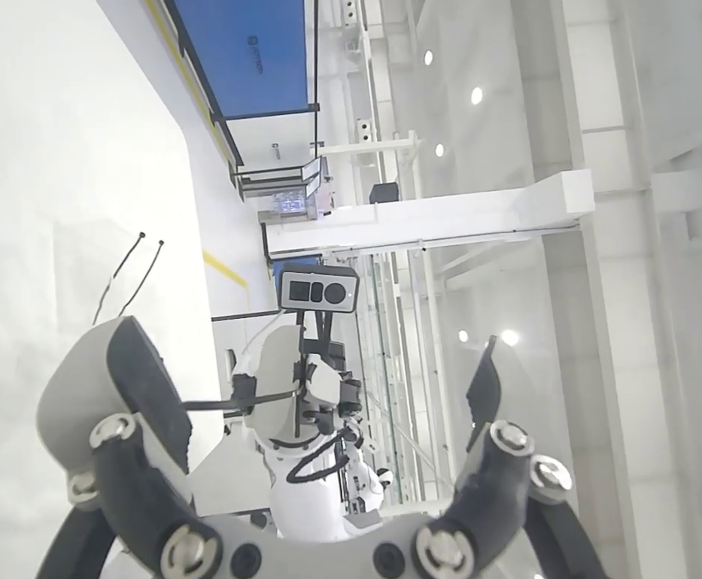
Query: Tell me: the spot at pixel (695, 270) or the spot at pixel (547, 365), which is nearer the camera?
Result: the spot at pixel (695, 270)
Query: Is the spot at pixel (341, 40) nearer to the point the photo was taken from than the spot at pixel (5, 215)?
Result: no
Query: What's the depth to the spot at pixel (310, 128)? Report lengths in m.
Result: roughly 3.42 meters
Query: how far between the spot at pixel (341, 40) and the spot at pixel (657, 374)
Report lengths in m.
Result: roughly 4.55 meters
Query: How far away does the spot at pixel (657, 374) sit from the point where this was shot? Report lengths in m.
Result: roughly 2.38 meters
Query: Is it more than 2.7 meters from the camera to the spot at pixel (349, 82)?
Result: yes
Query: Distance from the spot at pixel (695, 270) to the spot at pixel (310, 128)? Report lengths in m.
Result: roughly 3.03 meters
